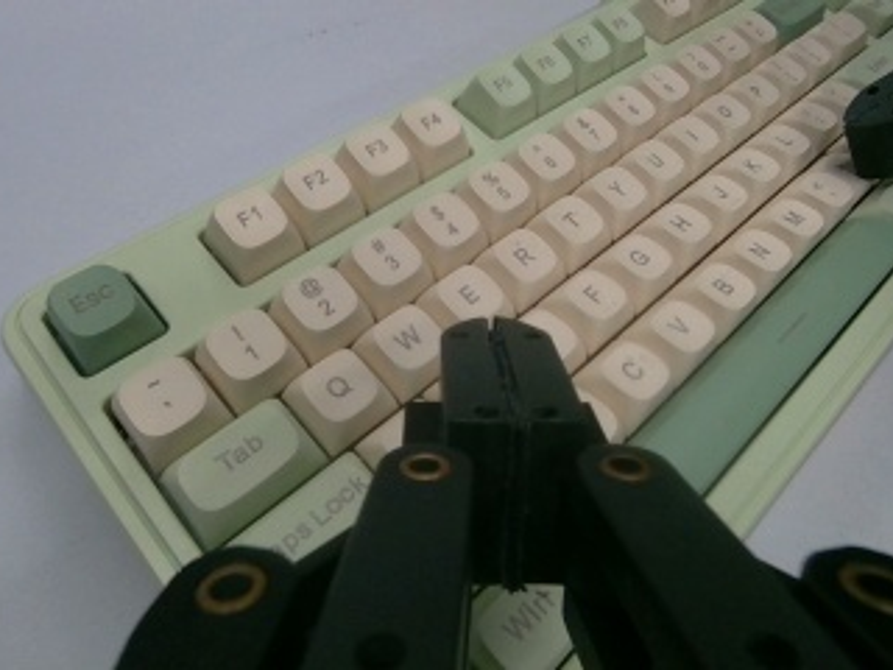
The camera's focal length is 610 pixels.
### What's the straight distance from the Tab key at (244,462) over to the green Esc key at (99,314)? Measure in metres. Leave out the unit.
0.044

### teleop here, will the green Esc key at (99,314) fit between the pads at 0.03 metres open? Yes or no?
yes

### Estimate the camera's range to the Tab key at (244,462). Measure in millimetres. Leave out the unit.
115

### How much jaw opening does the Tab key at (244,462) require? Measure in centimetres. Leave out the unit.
1.7

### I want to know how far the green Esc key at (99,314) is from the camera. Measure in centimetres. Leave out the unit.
12.3

